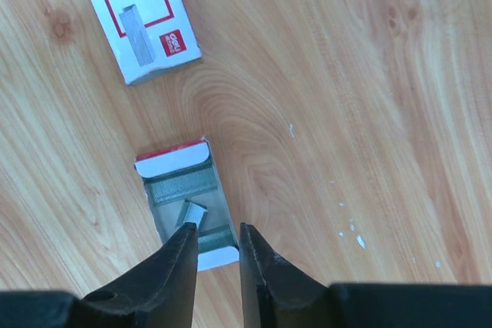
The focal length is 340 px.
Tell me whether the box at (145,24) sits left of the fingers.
yes
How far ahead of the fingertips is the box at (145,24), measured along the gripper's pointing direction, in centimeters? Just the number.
8
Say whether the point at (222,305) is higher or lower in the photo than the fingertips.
lower
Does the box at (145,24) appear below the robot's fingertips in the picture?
no
